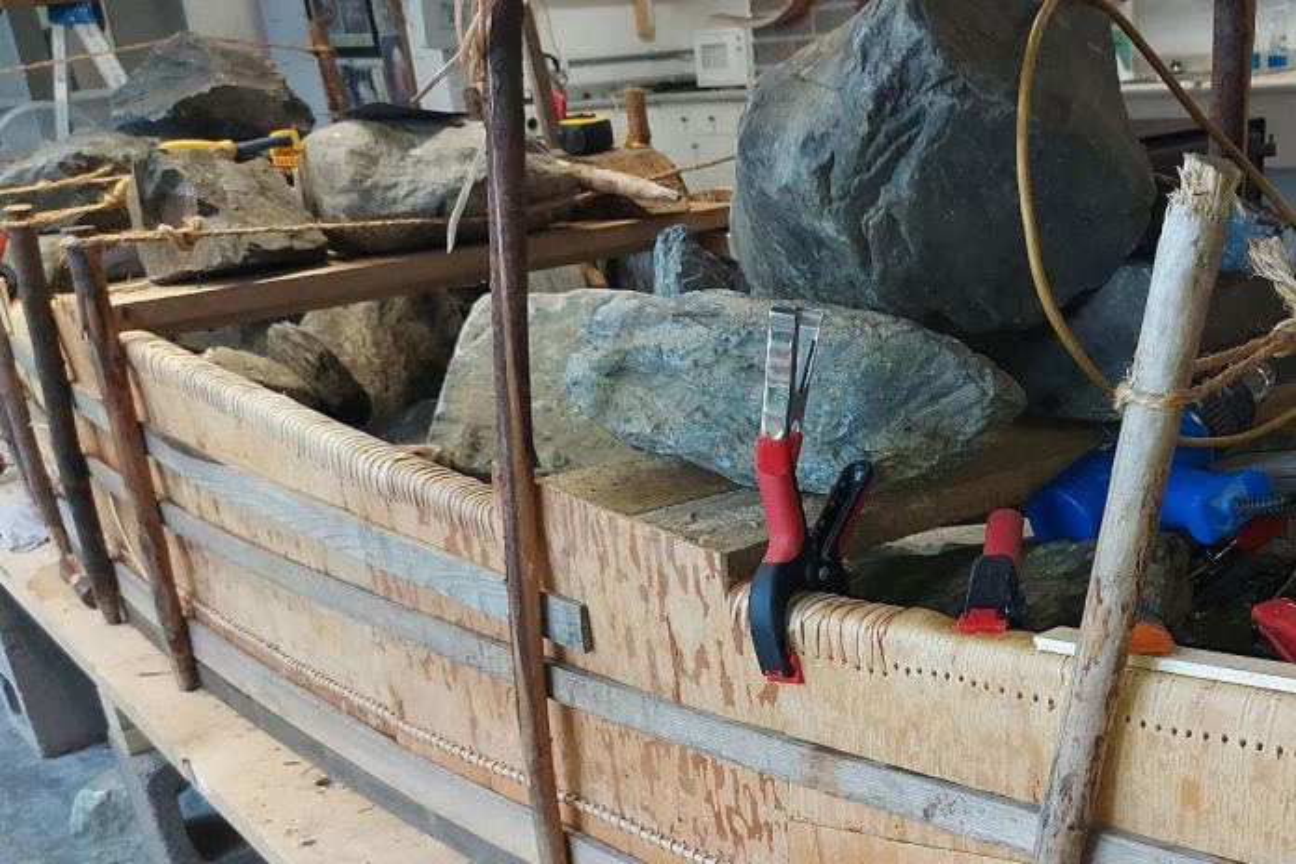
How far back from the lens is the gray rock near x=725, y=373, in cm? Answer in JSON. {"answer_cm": 131.6}
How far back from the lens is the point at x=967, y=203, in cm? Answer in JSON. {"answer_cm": 134.9}
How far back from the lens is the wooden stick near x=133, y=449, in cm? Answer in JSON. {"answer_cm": 182.5}
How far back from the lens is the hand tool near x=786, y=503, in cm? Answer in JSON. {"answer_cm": 120.0}
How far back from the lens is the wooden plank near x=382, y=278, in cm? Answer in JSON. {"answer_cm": 198.6}
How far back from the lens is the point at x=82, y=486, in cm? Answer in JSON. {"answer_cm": 202.2}
